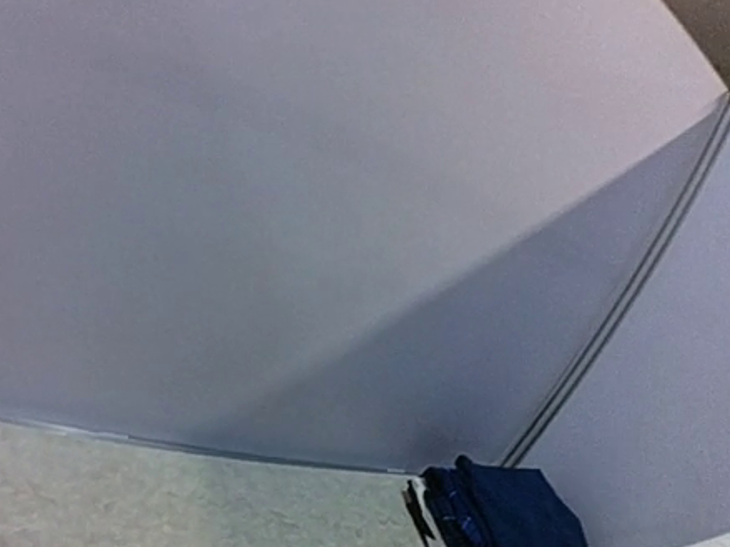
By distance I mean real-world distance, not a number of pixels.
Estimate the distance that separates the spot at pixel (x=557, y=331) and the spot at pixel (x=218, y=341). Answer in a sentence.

That's roughly 621 mm.

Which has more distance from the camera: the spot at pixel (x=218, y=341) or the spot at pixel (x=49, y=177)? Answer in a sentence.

It would be the spot at pixel (x=218, y=341).

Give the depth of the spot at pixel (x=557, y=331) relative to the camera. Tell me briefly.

Around 1015 mm.

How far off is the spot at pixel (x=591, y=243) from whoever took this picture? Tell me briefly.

940 mm or so.

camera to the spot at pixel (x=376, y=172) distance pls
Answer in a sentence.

The spot at pixel (x=376, y=172) sits about 715 mm away.

